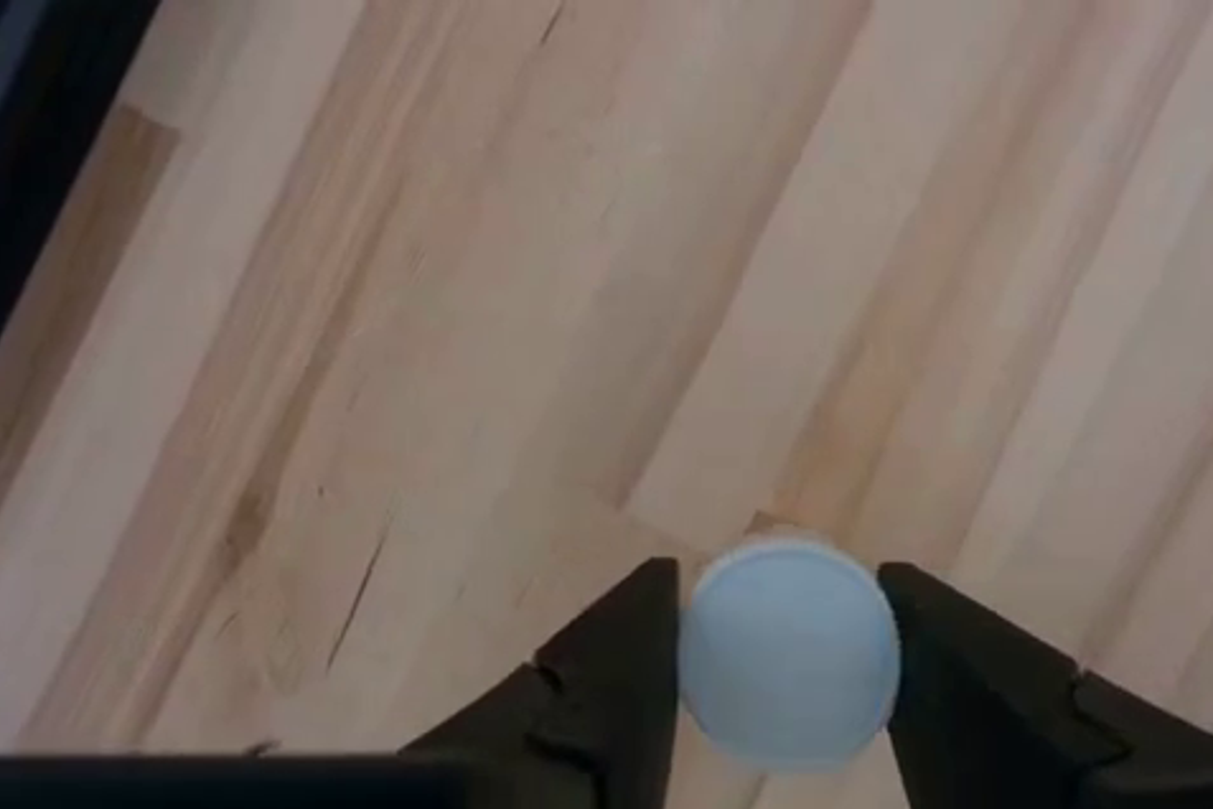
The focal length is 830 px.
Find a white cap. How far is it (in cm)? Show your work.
Location: (787, 652)
Endpoints: (790, 527), (790, 769)
Apparent size = 769 − 527 = 242 px
True size ≈ 2.7 cm
Distance from the camera = focal length × true size ÷ apparent size = 830 × 2.7 ÷ 242 = 9.3 cm
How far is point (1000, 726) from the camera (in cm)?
6.9
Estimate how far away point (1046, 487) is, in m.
0.151
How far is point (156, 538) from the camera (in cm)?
16.5
